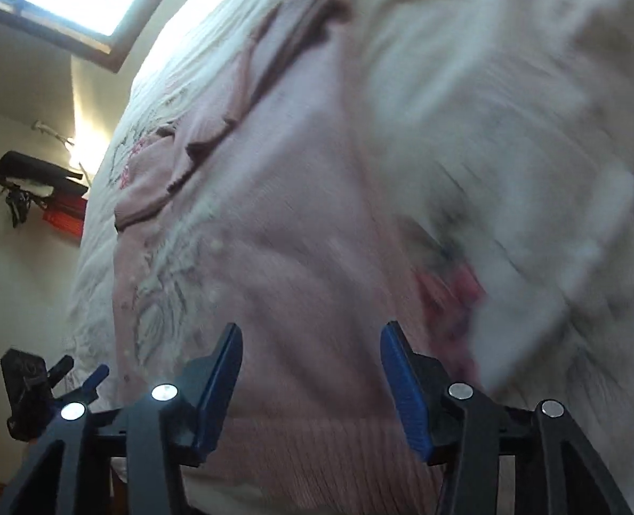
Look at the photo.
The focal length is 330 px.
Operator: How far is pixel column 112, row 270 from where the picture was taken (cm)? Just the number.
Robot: 45.5
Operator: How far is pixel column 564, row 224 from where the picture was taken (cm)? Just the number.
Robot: 10.3
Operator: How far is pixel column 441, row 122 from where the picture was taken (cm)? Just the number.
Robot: 14.3
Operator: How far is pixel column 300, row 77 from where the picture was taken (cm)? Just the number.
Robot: 23.5
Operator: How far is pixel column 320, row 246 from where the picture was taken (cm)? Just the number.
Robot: 18.2
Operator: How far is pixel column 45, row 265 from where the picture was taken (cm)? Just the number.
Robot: 184.4
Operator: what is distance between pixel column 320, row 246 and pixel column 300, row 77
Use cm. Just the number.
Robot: 14.8
